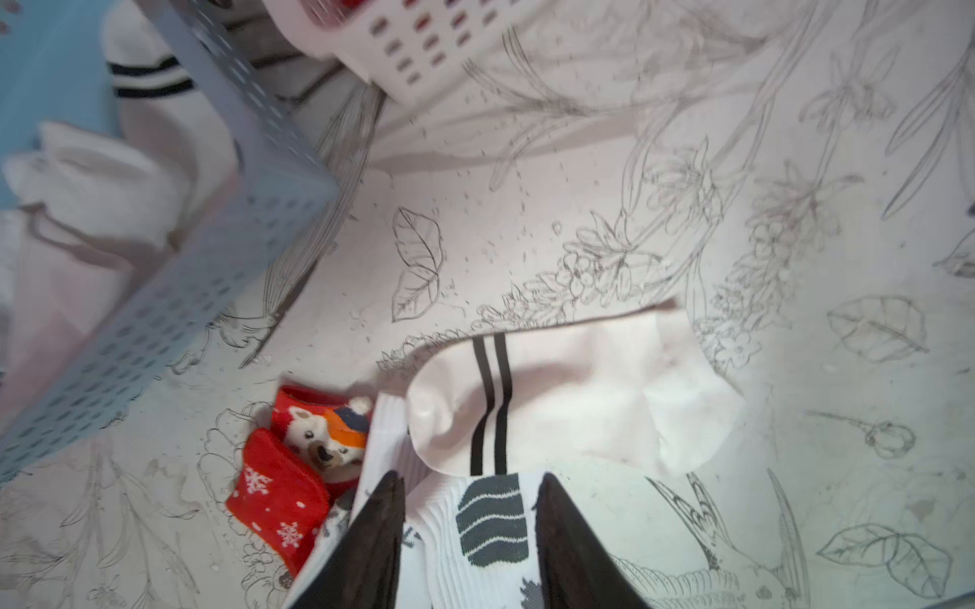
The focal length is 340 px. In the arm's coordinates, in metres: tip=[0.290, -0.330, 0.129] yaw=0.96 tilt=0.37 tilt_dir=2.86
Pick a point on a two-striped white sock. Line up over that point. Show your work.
Two-striped white sock: pixel (580, 401)
Where the gripper would land: (494, 362)
Offset right in the image ~ 0.052 m
Offset up in the image ~ -0.022 m
Image right, in the arm's axes = (cos(yaw), sin(yaw)) = (cos(0.96), sin(0.96)) = (0.574, 0.819)
Image up, in the arm's axes = (-sin(yaw), cos(yaw)) = (-0.819, 0.574)
Move = offset right * image right + offset up * image up = 0.052 * (0.574, 0.819) + (-0.022) * (-0.819, 0.574) = (0.048, 0.030) m
Goal = tip + move = (0.290, -0.330) + (0.048, 0.030) = (0.338, -0.300) m
Distance to move = sqrt(0.048**2 + 0.030**2) = 0.057 m
Lined up before moving (within 0.02 m)? 0.057 >= 0.02, so no
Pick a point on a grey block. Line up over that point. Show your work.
Grey block: pixel (491, 527)
Where the gripper would land: (494, 362)
Offset right in the image ~ 0.000 m
Offset up in the image ~ -0.088 m
Image right, in the arm's axes = (cos(yaw), sin(yaw)) = (cos(0.96), sin(0.96)) = (0.574, 0.819)
Image up, in the arm's axes = (-sin(yaw), cos(yaw)) = (-0.819, 0.574)
Move = offset right * image right + offset up * image up = 0.000 * (0.574, 0.819) + (-0.088) * (-0.819, 0.574) = (0.072, -0.051) m
Goal = tip + move = (0.290, -0.330) + (0.072, -0.051) = (0.362, -0.381) m
Distance to move = sqrt(0.072**2 + (-0.051)**2) = 0.088 m
Lined up before moving (within 0.02 m)? 0.088 >= 0.02, so no
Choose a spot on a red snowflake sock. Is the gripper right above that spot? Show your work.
Red snowflake sock: pixel (278, 500)
Where the gripper would land: (494, 362)
Offset right in the image ~ -0.136 m
Offset up in the image ~ -0.086 m
Image right, in the arm's axes = (cos(yaw), sin(yaw)) = (cos(0.96), sin(0.96)) = (0.574, 0.819)
Image up, in the arm's axes = (-sin(yaw), cos(yaw)) = (-0.819, 0.574)
Move = offset right * image right + offset up * image up = -0.136 * (0.574, 0.819) + (-0.086) * (-0.819, 0.574) = (-0.008, -0.161) m
Goal = tip + move = (0.290, -0.330) + (-0.008, -0.161) = (0.282, -0.491) m
Distance to move = sqrt((-0.008)**2 + (-0.161)**2) = 0.161 m
Lined up (within 0.02 m)? 0.161 >= 0.02, so no
